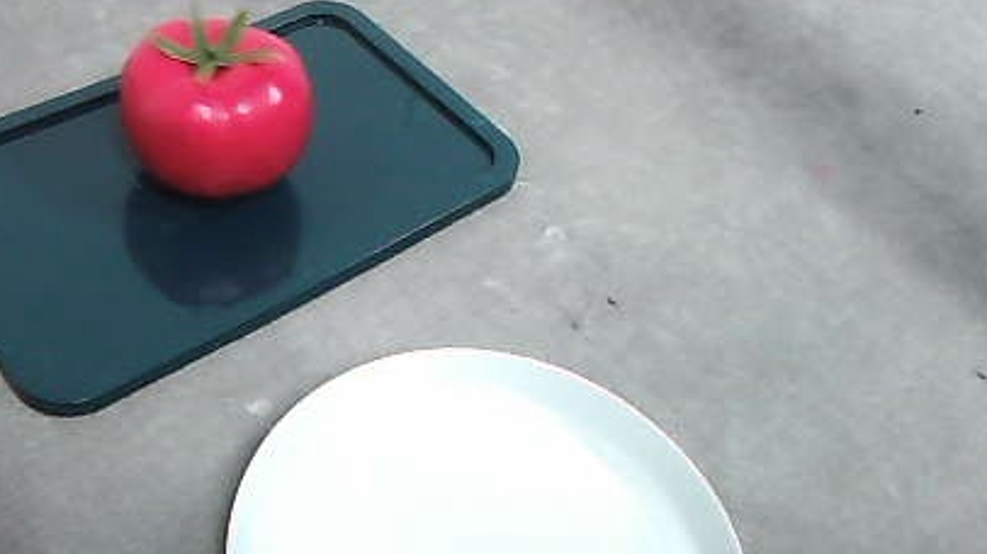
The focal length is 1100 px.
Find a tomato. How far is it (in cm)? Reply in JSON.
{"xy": [215, 91], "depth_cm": 46.8}
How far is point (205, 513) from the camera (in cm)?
40.7
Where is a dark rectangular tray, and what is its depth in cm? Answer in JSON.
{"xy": [96, 278], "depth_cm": 47.0}
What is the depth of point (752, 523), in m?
0.431
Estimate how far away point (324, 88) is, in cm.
56.9
